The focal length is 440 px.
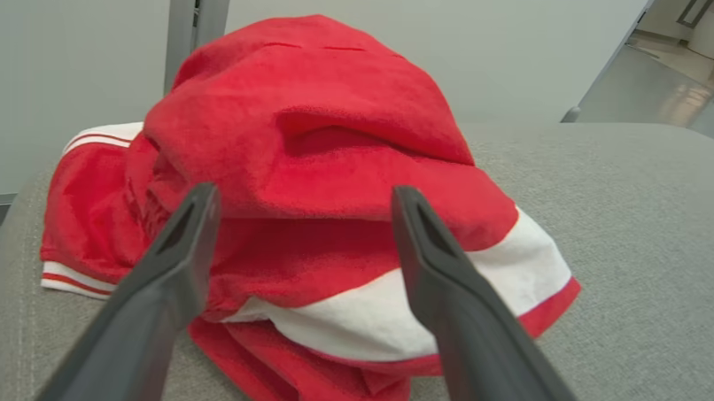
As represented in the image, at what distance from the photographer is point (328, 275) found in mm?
171

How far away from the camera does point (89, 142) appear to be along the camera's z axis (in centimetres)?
25.7

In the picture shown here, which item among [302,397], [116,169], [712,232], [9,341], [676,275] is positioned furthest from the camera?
[712,232]

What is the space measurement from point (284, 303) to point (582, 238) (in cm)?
30.0

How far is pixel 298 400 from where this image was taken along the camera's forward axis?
188 millimetres

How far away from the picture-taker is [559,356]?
27.3 centimetres

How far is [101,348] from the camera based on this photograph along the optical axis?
6.2cm

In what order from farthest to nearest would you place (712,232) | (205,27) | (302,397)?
(205,27), (712,232), (302,397)

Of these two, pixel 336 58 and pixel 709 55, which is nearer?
pixel 336 58

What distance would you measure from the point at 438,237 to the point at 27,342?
0.749 feet

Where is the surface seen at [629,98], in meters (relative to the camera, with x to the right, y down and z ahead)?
(1.569, -0.598, 2.705)

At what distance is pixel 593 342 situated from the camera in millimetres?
293

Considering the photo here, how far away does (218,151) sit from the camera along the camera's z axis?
14.2 centimetres

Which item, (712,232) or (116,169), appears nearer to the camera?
(116,169)

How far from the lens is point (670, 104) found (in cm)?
285.4

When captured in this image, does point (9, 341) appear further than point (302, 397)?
Yes

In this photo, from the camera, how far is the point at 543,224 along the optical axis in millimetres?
379

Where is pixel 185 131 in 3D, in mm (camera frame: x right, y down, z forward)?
(-62, -25, 149)

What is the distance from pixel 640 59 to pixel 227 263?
4.269 metres

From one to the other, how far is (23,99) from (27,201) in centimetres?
31.4

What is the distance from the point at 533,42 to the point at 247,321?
3.063 ft

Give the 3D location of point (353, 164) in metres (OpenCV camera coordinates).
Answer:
(-0.001, -0.014, 0.167)

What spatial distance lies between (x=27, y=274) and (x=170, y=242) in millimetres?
216
